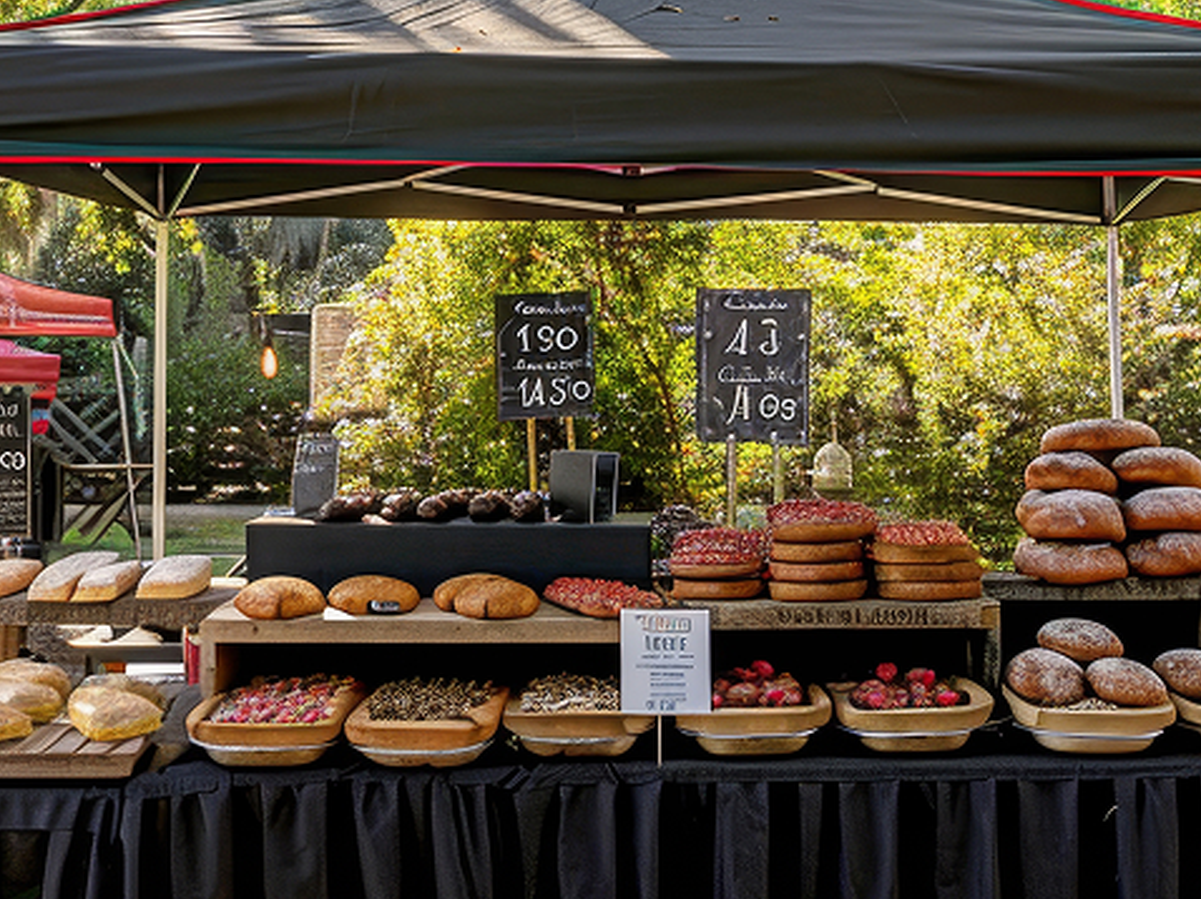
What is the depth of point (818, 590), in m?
2.986
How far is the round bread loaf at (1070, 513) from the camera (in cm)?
309.8
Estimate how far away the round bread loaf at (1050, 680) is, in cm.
279.9
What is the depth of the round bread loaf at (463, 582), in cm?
293.9
